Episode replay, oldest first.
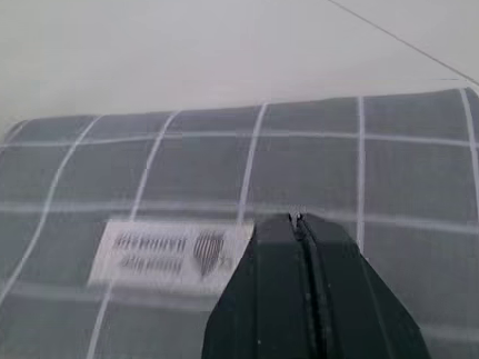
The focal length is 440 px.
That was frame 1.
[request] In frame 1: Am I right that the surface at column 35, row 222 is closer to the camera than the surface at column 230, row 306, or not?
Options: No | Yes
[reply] No
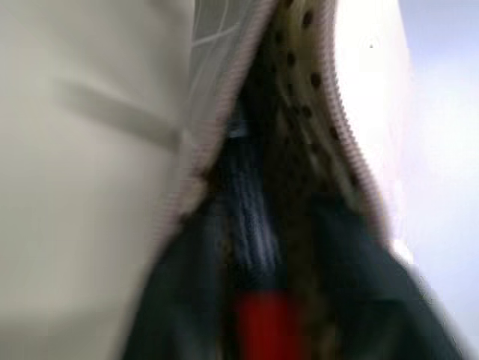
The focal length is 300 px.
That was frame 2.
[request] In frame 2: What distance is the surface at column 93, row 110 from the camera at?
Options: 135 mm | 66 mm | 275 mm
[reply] 135 mm
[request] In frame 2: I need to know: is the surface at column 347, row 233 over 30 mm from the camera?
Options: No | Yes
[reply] Yes
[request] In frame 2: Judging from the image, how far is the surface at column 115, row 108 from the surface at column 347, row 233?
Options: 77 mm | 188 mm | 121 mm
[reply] 121 mm
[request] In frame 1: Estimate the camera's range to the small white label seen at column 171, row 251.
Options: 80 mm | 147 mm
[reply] 147 mm
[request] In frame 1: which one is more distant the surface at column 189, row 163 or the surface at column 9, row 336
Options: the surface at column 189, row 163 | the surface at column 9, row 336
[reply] the surface at column 189, row 163
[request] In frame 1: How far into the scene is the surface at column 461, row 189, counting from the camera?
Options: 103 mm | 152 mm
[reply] 152 mm
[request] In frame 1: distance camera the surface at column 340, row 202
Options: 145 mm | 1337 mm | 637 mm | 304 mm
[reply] 145 mm
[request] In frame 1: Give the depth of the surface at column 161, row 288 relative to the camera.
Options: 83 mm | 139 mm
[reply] 139 mm
